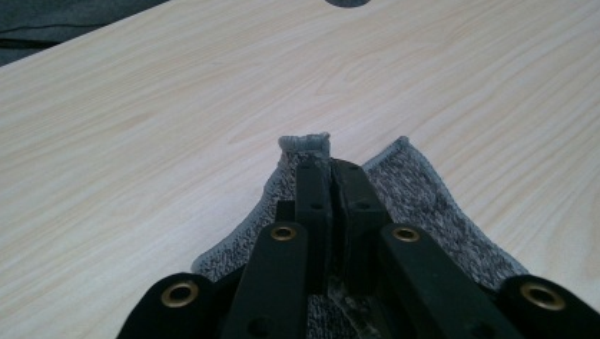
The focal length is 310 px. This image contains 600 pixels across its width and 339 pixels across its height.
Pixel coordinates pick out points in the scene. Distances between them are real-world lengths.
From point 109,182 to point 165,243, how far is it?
6.0cm

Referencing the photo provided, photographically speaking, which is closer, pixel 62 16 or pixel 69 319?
pixel 69 319

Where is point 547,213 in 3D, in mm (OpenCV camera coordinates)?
(151, 27, 187)

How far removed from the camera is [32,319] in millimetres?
165

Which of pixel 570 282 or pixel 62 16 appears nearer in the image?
pixel 570 282

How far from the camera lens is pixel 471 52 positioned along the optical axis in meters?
0.251

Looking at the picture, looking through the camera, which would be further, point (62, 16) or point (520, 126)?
point (62, 16)

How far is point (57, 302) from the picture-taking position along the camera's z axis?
0.554 feet

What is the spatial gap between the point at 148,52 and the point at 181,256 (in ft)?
0.576

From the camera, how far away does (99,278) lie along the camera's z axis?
17.5cm

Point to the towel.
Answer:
(418, 192)

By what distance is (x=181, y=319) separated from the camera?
56mm

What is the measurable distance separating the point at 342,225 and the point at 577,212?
0.188 meters

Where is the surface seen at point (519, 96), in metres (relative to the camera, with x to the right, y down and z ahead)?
(0.163, -0.054, 0.229)

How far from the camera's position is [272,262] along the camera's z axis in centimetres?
6.5

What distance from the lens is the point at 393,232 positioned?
2.96 inches

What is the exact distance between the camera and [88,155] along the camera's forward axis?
0.693 ft

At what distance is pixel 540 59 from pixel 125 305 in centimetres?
33.9
